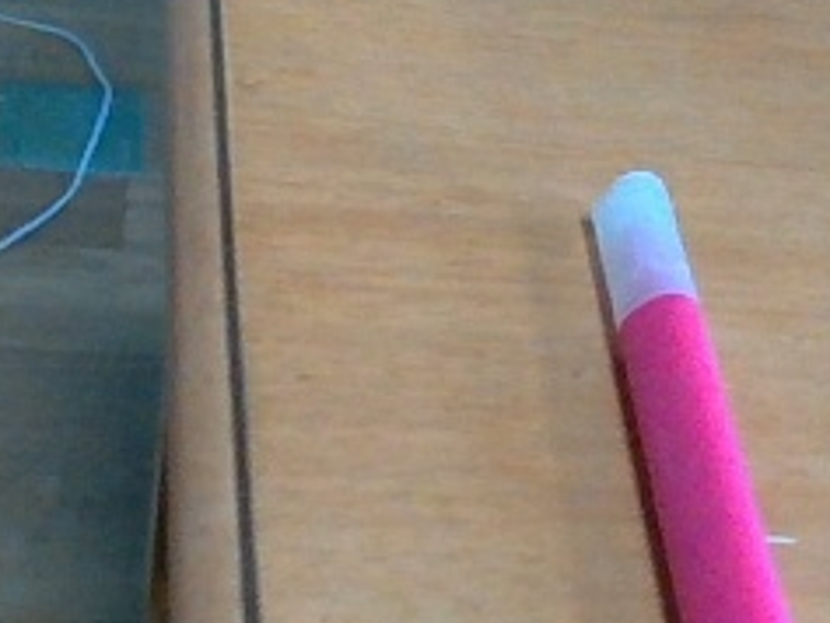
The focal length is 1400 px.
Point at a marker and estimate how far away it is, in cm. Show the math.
Pixel: (712, 505)
Endpoints: (650, 523), (755, 497)
Apparent size = √((755 − 650)² + (523 − 497)²) = 108 px
Actual size ≈ 1.6 cm
Depth = focal length × actual size / apparent size = 1400 × 1.6 / 108 = 20.7 cm
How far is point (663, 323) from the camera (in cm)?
23.6
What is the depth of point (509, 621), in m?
0.204
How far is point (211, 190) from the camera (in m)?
0.265
